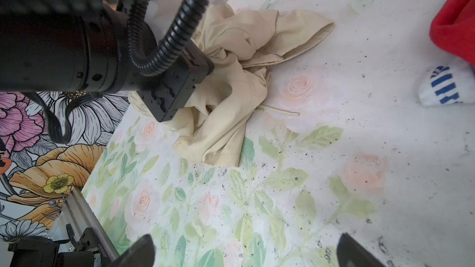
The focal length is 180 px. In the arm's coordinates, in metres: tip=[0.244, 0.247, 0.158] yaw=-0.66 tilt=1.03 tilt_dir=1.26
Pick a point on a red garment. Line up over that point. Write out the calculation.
Red garment: at (458, 32)
Where the gripper would land: (309, 239)
Offset right in the picture: about 0.158 m
Offset up in the picture: about 0.142 m
Picture right, in the arm's axes = (cos(yaw), sin(yaw)) = (cos(-0.66), sin(-0.66)) = (0.790, -0.613)
Picture up, in the arm's axes = (-sin(yaw), cos(yaw)) = (0.613, 0.790)
Move = offset right * picture right + offset up * picture up = 0.158 * (0.790, -0.613) + 0.142 * (0.613, 0.790) = (0.212, 0.015) m
New position = tip + move = (0.244, 0.247) + (0.212, 0.015) = (0.456, 0.262) m
Length of the move = sqrt(0.212^2 + 0.015^2) = 0.213 m
Already lined up (within 0.02 m)? 0.213 >= 0.02, so no
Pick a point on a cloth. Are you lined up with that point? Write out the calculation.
Cloth: at (250, 40)
Where the gripper would land: (309, 239)
Offset right in the picture: about -0.024 m
Offset up in the picture: about 0.237 m
Picture right, in the arm's axes = (cos(yaw), sin(yaw)) = (cos(-0.66), sin(-0.66)) = (0.790, -0.613)
Picture up, in the arm's axes = (-sin(yaw), cos(yaw)) = (0.613, 0.790)
Move = offset right * picture right + offset up * picture up = -0.024 * (0.790, -0.613) + 0.237 * (0.613, 0.790) = (0.126, 0.202) m
New position = tip + move = (0.244, 0.247) + (0.126, 0.202) = (0.370, 0.449) m
Length of the move = sqrt(0.126^2 + 0.202^2) = 0.238 m
Lined up (within 0.02 m)? 0.238 >= 0.02, so no
